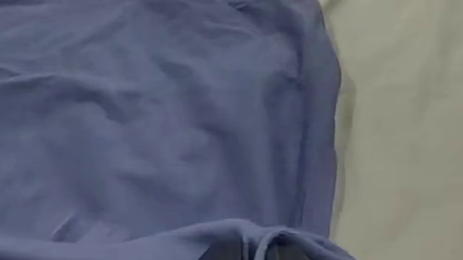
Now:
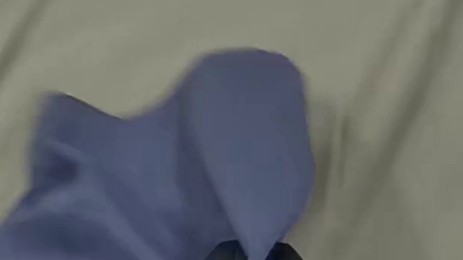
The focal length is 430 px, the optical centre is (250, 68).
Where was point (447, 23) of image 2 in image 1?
out of view
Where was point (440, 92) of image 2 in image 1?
out of view
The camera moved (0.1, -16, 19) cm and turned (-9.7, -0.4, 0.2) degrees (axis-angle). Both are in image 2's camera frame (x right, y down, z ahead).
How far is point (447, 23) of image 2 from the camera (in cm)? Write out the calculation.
Match in image 1: out of view, so can't triangulate
Depth ~ 25.9 cm
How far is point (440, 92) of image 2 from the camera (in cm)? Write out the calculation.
Match in image 1: out of view, so can't triangulate
Depth ~ 22.6 cm
